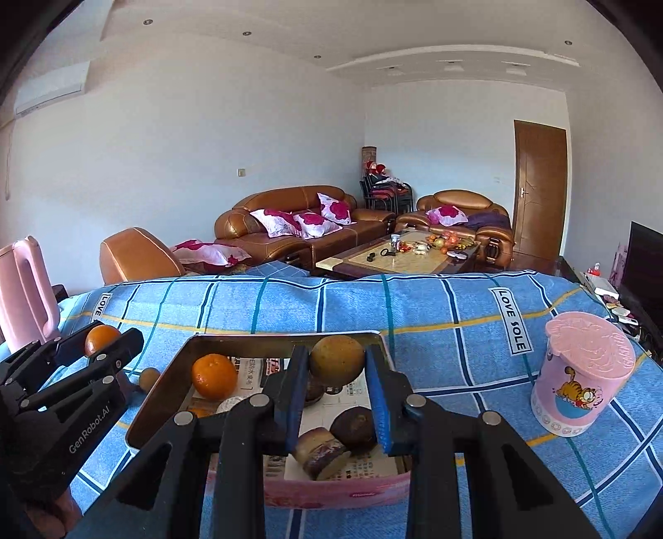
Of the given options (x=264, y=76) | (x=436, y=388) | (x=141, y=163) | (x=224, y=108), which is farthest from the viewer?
(x=264, y=76)

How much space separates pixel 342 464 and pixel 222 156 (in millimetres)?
2759

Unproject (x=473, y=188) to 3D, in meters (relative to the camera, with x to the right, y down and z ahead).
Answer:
(2.150, -1.498, 3.304)

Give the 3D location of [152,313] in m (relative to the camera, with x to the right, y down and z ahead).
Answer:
(-0.264, 0.041, 0.300)

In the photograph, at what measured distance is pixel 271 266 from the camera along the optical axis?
1507 millimetres

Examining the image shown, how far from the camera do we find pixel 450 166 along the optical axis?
3393mm

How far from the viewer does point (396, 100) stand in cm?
343.7

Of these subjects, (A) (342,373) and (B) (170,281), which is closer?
(A) (342,373)

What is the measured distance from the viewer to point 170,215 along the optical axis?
1.92 meters

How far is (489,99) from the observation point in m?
2.59

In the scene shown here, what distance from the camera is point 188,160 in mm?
1911

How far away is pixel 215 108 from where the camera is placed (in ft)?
6.33

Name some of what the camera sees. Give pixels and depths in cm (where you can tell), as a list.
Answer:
- pink cartoon cup [579, 377]
- brownish-yellow round fruit [336, 356]: 11.3 cm
- small brown fruit [149, 377]: 20.7 cm

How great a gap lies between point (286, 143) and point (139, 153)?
180.6 cm

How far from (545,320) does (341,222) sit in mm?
2746

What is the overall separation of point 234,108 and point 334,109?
1.80 metres

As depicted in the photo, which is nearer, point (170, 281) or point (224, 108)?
point (170, 281)

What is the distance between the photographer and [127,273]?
0.82 m
